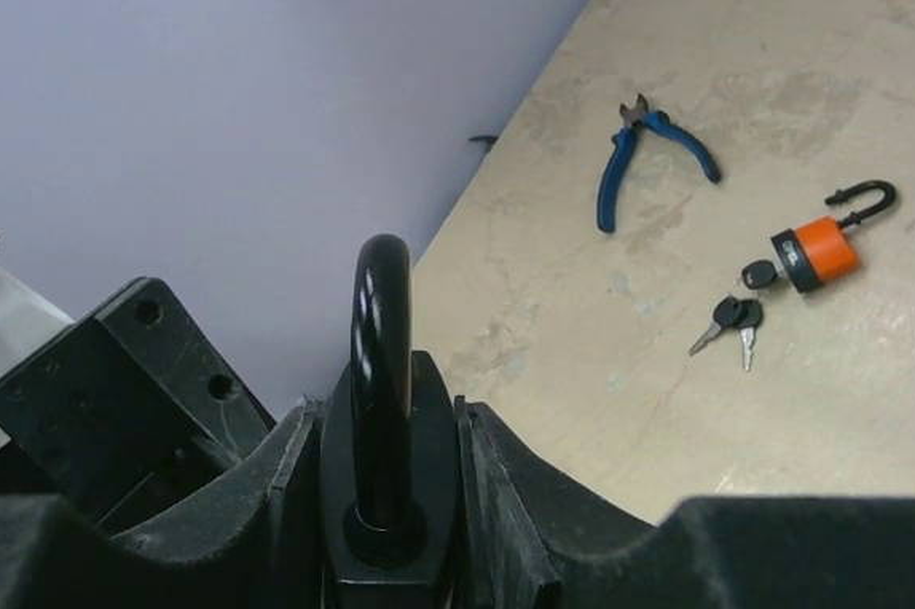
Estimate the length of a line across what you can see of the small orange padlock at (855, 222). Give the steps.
True size ≈ 9.2 cm
Edges: (785, 274), (896, 193)
Apparent size = √((896 − 785)² + (274 − 193)²) = 137 px
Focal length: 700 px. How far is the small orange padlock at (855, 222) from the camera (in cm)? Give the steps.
Depth = focal length × true size ÷ apparent size = 700 × 9.2 ÷ 137 = 47.0 cm
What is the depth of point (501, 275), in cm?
73.4
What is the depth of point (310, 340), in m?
0.850
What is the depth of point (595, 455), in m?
0.546
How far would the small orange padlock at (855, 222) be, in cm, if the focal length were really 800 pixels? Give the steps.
Depth = focal length × true size ÷ apparent size = 800 × 9.2 ÷ 137 = 53.7 cm
